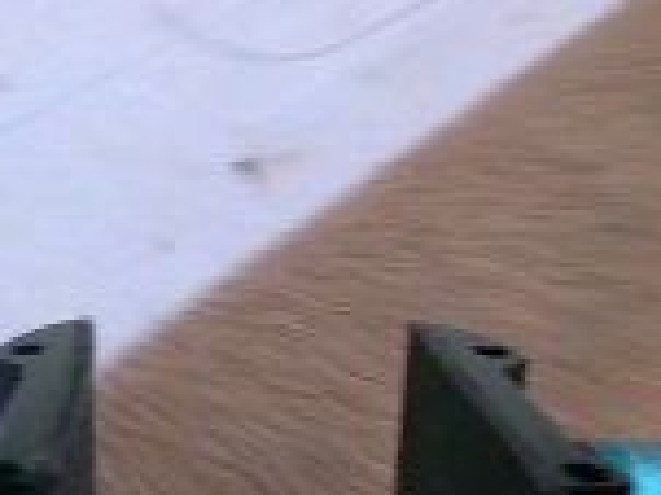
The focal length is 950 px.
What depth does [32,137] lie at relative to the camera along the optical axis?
0.19m

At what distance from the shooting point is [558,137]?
212 mm

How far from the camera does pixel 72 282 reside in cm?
17.1

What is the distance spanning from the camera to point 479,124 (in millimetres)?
213

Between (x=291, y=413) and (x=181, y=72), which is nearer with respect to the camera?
(x=291, y=413)

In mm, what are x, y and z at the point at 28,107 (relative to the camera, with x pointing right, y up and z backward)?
(-64, 30, -198)

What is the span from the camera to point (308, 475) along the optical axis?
0.491 feet

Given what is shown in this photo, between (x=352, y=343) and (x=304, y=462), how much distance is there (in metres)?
0.03

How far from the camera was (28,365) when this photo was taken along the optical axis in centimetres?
8.8

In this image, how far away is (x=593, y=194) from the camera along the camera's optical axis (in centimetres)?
20.3

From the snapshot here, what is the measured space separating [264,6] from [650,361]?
4.63 inches

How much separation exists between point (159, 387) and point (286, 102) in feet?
0.26

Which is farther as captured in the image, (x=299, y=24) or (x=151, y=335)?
(x=299, y=24)

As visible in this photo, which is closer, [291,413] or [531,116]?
[291,413]

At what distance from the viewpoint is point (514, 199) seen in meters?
0.20

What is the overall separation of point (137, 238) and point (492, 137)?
0.08 metres

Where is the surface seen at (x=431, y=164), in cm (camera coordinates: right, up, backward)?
(1.9, 1.6, -20.3)

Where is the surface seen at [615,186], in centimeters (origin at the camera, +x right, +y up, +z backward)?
(5.5, 1.1, -20.5)

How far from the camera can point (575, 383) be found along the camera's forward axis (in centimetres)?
17.1

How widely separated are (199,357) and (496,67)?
0.11 meters

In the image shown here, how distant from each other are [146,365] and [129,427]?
1.3 cm
